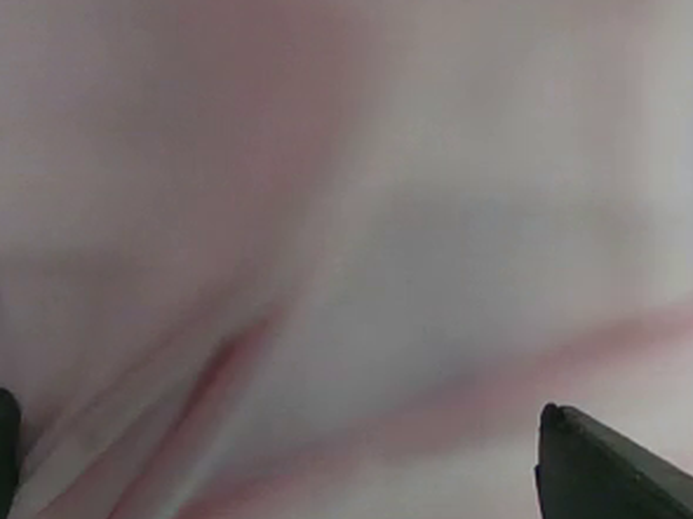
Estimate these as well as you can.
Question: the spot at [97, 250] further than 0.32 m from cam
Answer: Nope.

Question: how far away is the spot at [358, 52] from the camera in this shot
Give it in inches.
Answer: 6.2 in.

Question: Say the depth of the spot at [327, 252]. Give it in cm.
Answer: 16.4 cm.

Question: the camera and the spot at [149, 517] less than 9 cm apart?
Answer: Nope.

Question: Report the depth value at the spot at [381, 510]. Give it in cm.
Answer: 18.5 cm.

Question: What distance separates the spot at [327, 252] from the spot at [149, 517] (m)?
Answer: 0.058 m.

